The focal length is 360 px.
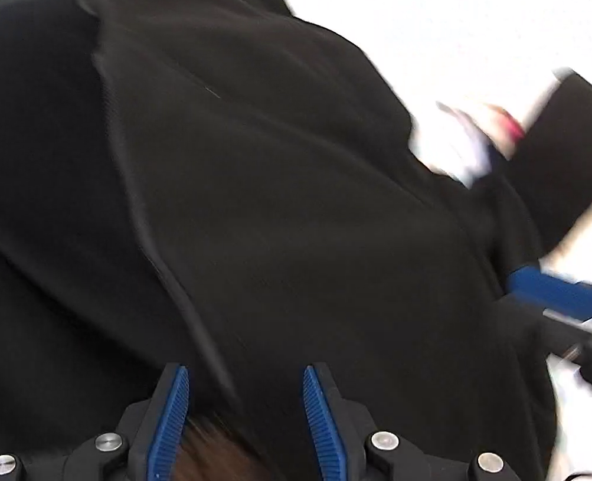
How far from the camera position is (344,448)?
0.074m

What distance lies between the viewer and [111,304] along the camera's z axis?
14.2cm

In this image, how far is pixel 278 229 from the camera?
18.3cm

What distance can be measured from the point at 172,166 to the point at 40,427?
0.452 feet

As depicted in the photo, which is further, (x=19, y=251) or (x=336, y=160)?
(x=336, y=160)

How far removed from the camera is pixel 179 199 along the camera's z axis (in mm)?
167

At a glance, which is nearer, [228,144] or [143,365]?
[143,365]

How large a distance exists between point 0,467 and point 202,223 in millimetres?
134

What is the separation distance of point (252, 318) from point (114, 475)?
102mm

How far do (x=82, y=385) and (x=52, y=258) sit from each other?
0.196 ft

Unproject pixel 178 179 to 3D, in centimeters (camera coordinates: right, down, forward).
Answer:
(-5.7, -3.1, 17.1)

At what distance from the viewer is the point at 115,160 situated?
0.163 m

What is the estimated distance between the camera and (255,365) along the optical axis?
15.0 centimetres

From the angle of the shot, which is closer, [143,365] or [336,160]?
[143,365]

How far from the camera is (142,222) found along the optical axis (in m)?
0.155

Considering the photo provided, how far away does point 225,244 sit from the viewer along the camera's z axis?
0.549 feet

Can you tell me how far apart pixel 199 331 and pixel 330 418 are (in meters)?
0.079

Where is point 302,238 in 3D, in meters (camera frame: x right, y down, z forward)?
(0.003, -0.001, 0.186)

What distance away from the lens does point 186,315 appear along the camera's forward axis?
14.8 cm

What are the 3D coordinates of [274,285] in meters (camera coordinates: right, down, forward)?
(-0.010, 0.021, 0.168)

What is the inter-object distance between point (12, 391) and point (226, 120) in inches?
7.00
